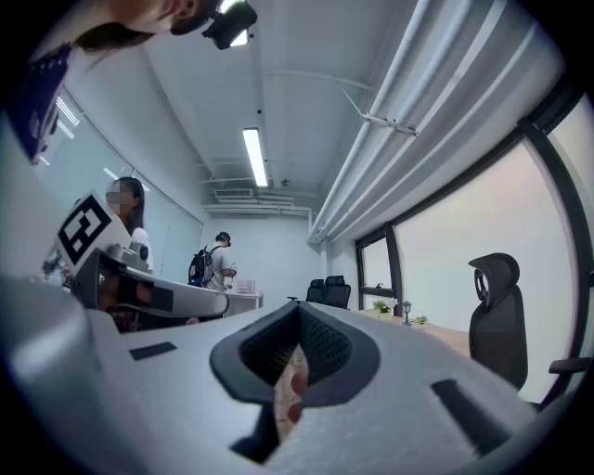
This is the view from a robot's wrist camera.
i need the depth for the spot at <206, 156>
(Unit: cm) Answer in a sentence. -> Looking through the camera, the spot at <206, 156> is about 236.0cm away.
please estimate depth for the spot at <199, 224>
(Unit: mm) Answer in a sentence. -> Looking through the camera, the spot at <199, 224> is about 3023mm away.
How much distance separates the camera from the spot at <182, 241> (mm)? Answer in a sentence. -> The camera is separated from the spot at <182, 241> by 2427mm.
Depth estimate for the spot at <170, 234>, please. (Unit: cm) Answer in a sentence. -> The camera sees the spot at <170, 234> at a depth of 207.2cm.
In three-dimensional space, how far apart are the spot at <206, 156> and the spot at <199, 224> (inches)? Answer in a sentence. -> Measured in 3D, the distance from the spot at <206, 156> to the spot at <199, 224> is 64.9in.
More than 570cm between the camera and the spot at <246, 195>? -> Nope.
